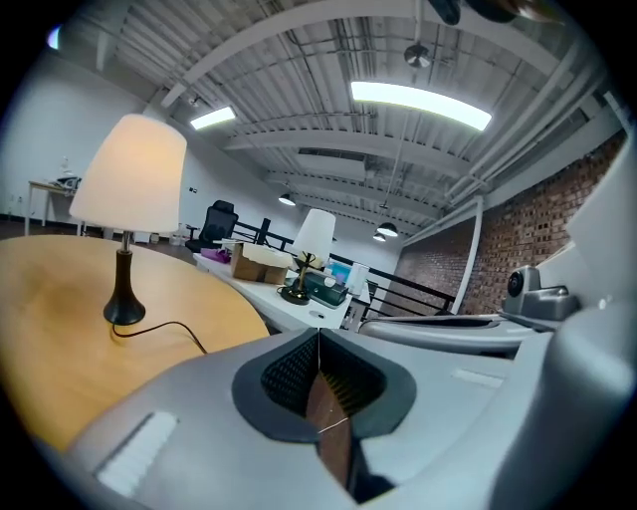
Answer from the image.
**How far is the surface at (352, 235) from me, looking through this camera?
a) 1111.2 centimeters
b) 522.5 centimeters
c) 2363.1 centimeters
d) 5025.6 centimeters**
b) 522.5 centimeters

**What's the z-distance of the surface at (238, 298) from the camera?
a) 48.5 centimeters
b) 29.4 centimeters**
a) 48.5 centimeters

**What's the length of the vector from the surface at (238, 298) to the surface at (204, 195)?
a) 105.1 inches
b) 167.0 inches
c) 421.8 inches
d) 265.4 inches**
b) 167.0 inches

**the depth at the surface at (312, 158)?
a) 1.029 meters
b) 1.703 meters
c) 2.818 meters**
c) 2.818 meters

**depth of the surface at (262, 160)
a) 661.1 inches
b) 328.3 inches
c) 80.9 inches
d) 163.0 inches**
d) 163.0 inches

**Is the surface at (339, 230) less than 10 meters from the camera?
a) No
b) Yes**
b) Yes

